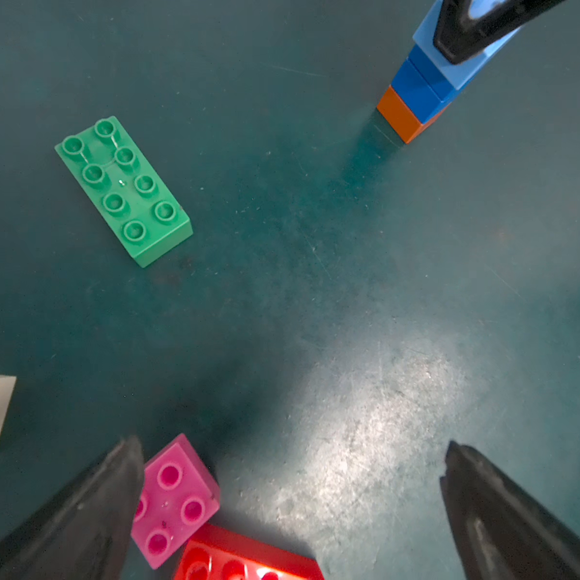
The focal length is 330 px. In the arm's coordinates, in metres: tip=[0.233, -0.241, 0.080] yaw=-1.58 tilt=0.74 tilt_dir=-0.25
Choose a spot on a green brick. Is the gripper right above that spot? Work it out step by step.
Green brick: pixel (126, 190)
Spot straight below the gripper: (266, 427)
Offset right in the picture ≈ -0.070 m
Offset up in the picture ≈ 0.103 m
Picture right, in the arm's axes = (cos(yaw), sin(yaw)) = (cos(-1.58), sin(-1.58)) = (-0.009, -1.000)
Picture up, in the arm's axes = (-sin(yaw), cos(yaw)) = (1.000, -0.009)
Move = offset right · picture right + offset up · picture up = -0.070 · (-0.009, -1.000) + 0.103 · (1.000, -0.009) = (0.104, 0.069) m
Target = tip + move = (0.233, -0.241) + (0.104, 0.069) = (0.337, -0.172) m
Distance to move = √(0.104² + 0.069²) = 0.125 m
Lined up (within 0.02 m)? 0.125 ≥ 0.02, so no
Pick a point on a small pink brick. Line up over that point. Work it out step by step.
Small pink brick: pixel (181, 494)
Spot straight below the gripper: (266, 427)
Offset right in the picture ≈ -0.037 m
Offset up in the picture ≈ -0.020 m
Picture right, in the arm's axes = (cos(yaw), sin(yaw)) = (cos(-1.58), sin(-1.58)) = (-0.009, -1.000)
Picture up, in the arm's axes = (-sin(yaw), cos(yaw)) = (1.000, -0.009)
Move = offset right · picture right + offset up · picture up = -0.037 · (-0.009, -1.000) + (-0.020) · (1.000, -0.009) = (-0.020, 0.037) m
Target = tip + move = (0.233, -0.241) + (-0.020, 0.037) = (0.213, -0.204) m
Distance to move = √((-0.020)² + 0.037²) = 0.042 m
Lined up to begin with (within 0.02 m)? 0.042 ≥ 0.02, so no
